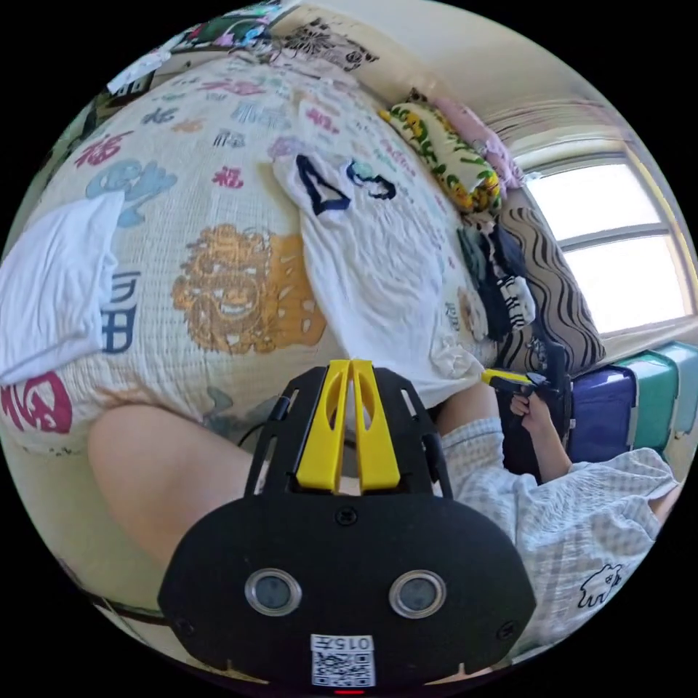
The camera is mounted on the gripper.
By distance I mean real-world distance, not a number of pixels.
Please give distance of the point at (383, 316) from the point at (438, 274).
11 inches

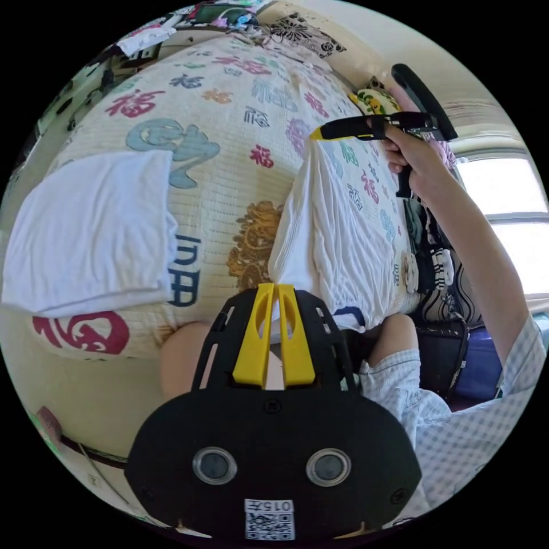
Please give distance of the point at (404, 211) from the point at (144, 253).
40 inches

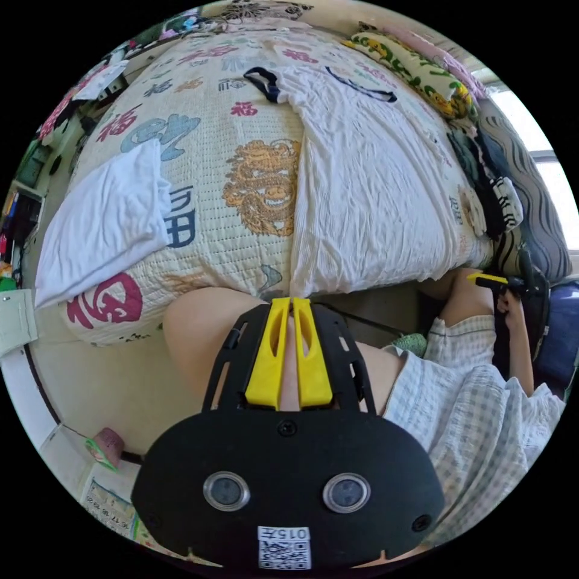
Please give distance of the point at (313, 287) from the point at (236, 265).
4 inches

